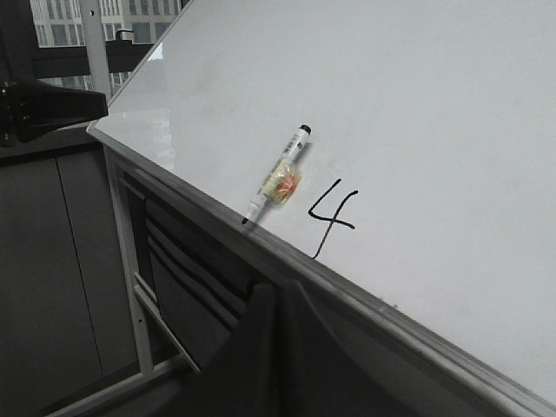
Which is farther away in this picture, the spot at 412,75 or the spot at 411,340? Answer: As for the spot at 412,75 and the spot at 411,340, the farther away is the spot at 412,75.
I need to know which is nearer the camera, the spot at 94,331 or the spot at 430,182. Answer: Looking at the spot at 94,331 and the spot at 430,182, what sits nearer the lens is the spot at 430,182.
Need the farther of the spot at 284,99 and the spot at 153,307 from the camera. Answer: Checking the spot at 284,99 against the spot at 153,307, the farther from the camera turns out to be the spot at 153,307.
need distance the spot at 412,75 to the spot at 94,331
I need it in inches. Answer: The spot at 412,75 and the spot at 94,331 are 44.5 inches apart.
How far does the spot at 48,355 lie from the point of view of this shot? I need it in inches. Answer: Along the camera's viewing axis, the spot at 48,355 is 45.2 inches out.
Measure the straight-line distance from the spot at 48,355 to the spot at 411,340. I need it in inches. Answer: The Euclidean distance from the spot at 48,355 to the spot at 411,340 measures 45.2 inches.
